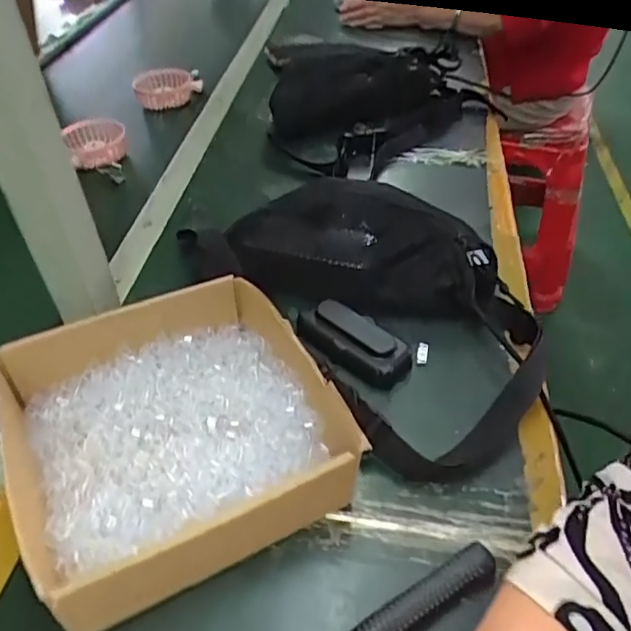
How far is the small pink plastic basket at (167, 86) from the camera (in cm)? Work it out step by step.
Edge pixels: (134, 94), (203, 81)
True size ≈ 10.2 cm
Size in pixels = √((203 − 134)² + (94 − 81)²) = 70 px
Focal length ≈ 580 px
Depth = focal length × true size ÷ size in pixels = 580 × 10.2 ÷ 70 = 84.5 cm
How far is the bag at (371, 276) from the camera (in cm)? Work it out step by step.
Edge pixels: (251, 211), (501, 453)
True size ≈ 32.0 cm
Size in pixels = √((501 − 251)² + (453 − 211)²) = 348 px
Depth = focal length × true size ÷ size in pixels = 580 × 32.0 ÷ 348 = 53.3 cm
